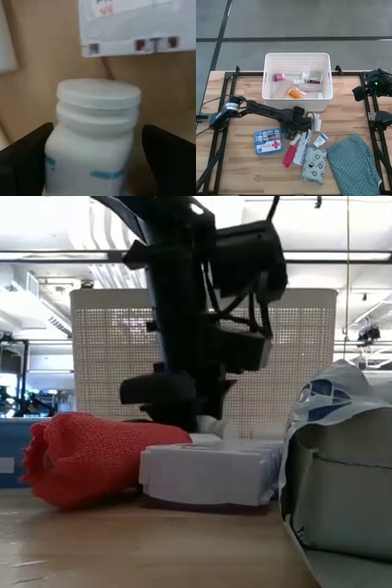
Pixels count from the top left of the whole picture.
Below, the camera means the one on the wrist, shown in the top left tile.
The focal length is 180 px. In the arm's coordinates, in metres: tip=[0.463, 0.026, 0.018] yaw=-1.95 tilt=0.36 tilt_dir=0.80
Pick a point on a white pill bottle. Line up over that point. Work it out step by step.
White pill bottle: pixel (94, 125)
Going straight down, the gripper lands at: (98, 130)
Gap right in the image ≈ 0.007 m (measured in the arm's xy plane; from this camera angle, the point appears left of the landing spot)
Gap up in the image ≈ 0.017 m
Image right, in the arm's axes = (cos(yaw), sin(yaw)) = (cos(-1.95), sin(-1.95)) = (-0.370, -0.929)
Image up, in the arm's axes = (-sin(yaw), cos(yaw)) = (0.929, -0.370)
Move = gap right × image right + gap up × image up = 0.007 × (-0.370, -0.929) + 0.017 × (0.929, -0.370) = (0.013, -0.013) m
Goal = tip + move = (0.463, 0.026) + (0.013, -0.013) = (0.476, 0.013) m
Distance to move = √(0.013² + (-0.013)²) = 0.018 m
Lined up already (within 0.02 m)? 0.018 < 0.02, so yes
